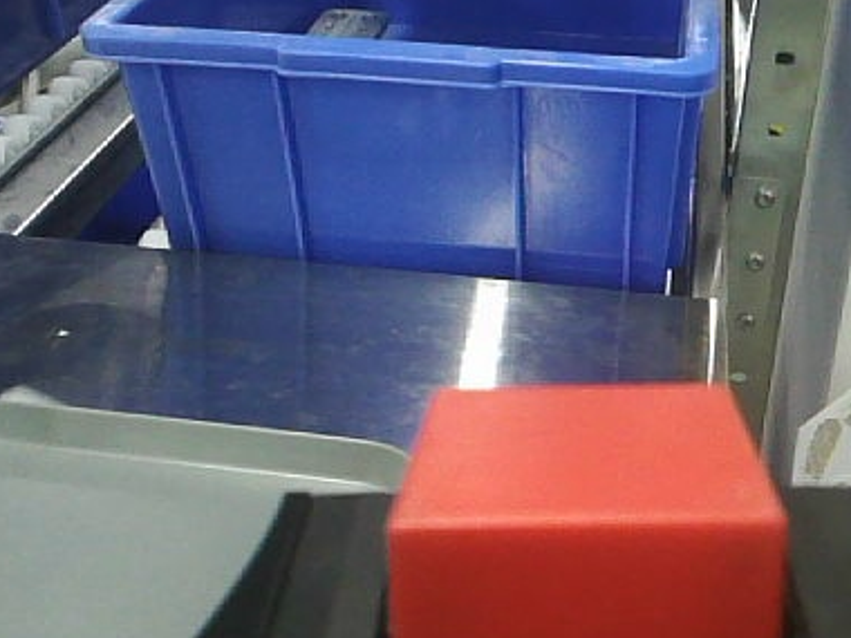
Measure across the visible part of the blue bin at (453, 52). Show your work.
Physical span ≈ 34.0 cm
Opposite edges: (91, 21), (715, 76)
Apparent span = √((715 - 91)² + (76 - 21)²) = 626 px
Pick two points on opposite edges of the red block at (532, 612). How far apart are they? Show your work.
Physical span ≈ 3.1 cm
Opposite edges: (390, 612), (780, 612)
Apparent span = 780 - 390 = 390 px
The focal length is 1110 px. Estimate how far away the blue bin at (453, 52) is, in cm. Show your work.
Depth = focal length · physical span / apparent span = 1110 · 34.0 / 626 = 60.3 cm
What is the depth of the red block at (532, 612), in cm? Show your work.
Depth = focal length · physical span / apparent span = 1110 · 3.1 / 390 = 8.8 cm
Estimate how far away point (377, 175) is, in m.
0.636
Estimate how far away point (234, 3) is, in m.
0.756
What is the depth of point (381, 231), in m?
0.657
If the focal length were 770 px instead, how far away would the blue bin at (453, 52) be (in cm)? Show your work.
Depth = focal length · physical span / apparent span = 770 · 34.0 / 626 = 41.8 cm
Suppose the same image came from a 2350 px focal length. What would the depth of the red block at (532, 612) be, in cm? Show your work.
Depth = focal length · physical span / apparent span = 2350 · 3.1 / 390 = 18.7 cm
